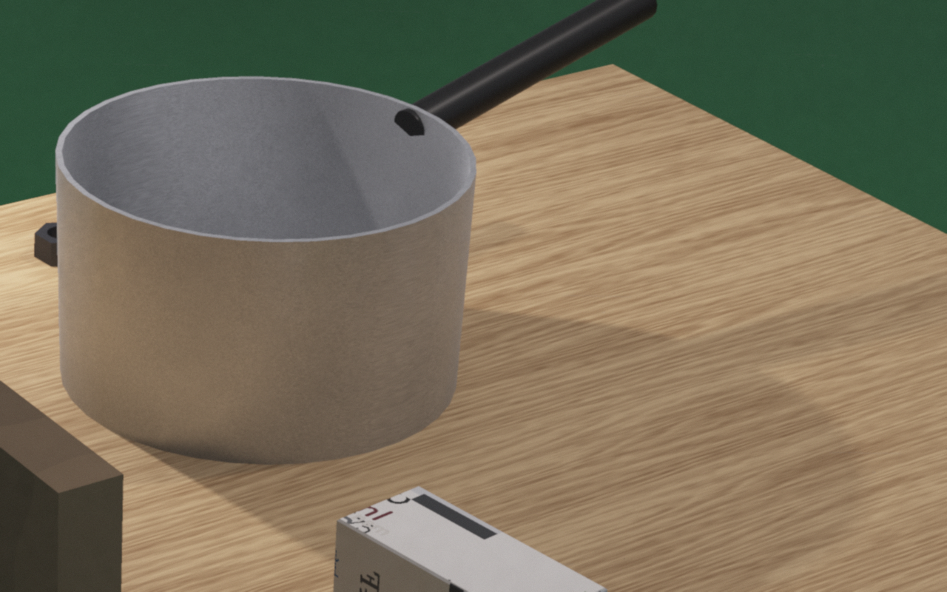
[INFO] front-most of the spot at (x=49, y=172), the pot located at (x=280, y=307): the pot located at (x=280, y=307)
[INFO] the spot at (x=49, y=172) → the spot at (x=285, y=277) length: 7.1 ft
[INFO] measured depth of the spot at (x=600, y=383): 5.5 ft
